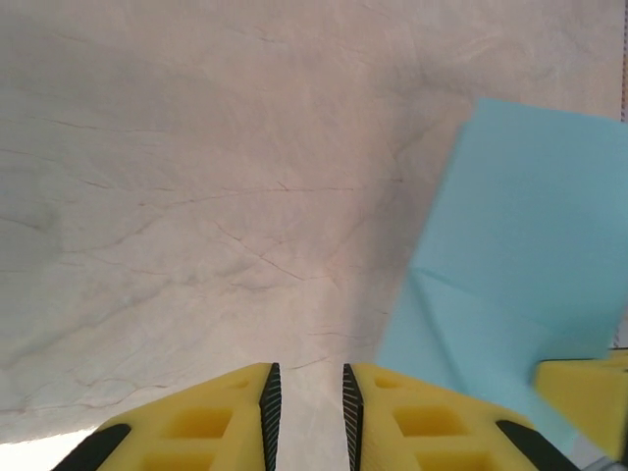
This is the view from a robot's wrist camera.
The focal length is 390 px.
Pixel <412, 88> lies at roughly 27.8 cm from the camera.
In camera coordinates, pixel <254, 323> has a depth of 20.0 cm.
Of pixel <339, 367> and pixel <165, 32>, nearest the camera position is pixel <165, 32>.
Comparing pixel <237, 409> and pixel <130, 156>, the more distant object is pixel <130, 156>.
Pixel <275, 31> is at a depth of 20.9 cm.
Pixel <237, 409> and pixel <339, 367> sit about 17.7 cm from each other.
